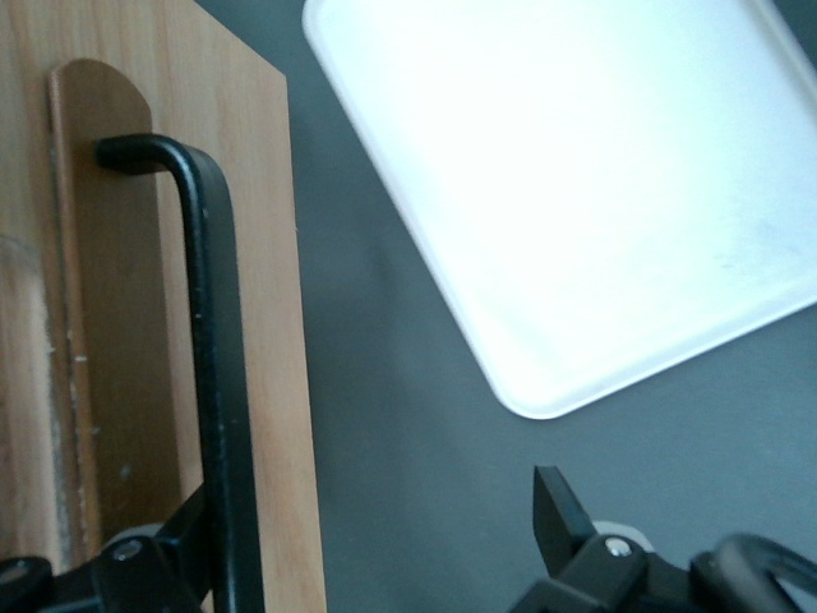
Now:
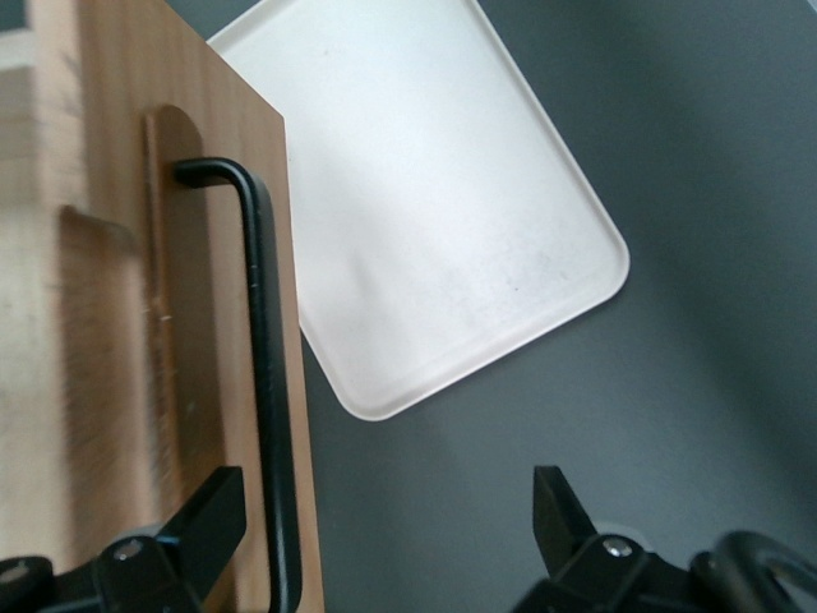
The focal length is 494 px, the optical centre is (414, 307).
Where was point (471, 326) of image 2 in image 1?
[666, 311]
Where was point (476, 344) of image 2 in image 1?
[672, 332]
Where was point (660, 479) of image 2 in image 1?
out of view
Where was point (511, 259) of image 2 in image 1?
[722, 230]
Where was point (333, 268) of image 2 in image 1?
[492, 241]
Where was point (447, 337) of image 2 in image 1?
[634, 324]
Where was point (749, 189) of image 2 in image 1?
out of view
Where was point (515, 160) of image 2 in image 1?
[732, 104]
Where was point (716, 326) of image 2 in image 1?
out of view
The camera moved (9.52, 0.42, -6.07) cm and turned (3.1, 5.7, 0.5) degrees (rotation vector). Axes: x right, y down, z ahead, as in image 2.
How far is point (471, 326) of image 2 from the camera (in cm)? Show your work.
In image 1: (666, 311)
Lens distortion: small
Corrected for the turn = (666, 311) rotated by (-3.1, -5.7, -0.5) degrees = (607, 335)
Parallax in x = 607 - 471 = 136 px
Pixels from centre = 607 - 414 = 193 px
Depth = (focal length * move right - pixels from centre * move ahead) / parallax = (494 * 9.52 - 193 * (-6.07)) / 136 = (4702.88 - (-1171.51)) / 136 = 5874.39 / 136 = 43.2 cm
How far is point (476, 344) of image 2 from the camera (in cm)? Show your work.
In image 1: (672, 332)
Lens distortion: small
Corrected for the turn = (672, 332) rotated by (-3.1, -5.7, -0.5) degrees = (614, 355)
Parallax in x = 614 - 476 = 138 px
Pixels from centre = 614 - 414 = 200 px
Depth = (focal length * move right - pixels from centre * move ahead) / parallax = (494 * 9.52 - 200 * (-6.07)) / 138 = (4702.88 - (-1214)) / 138 = 5916.88 / 138 = 42.9 cm
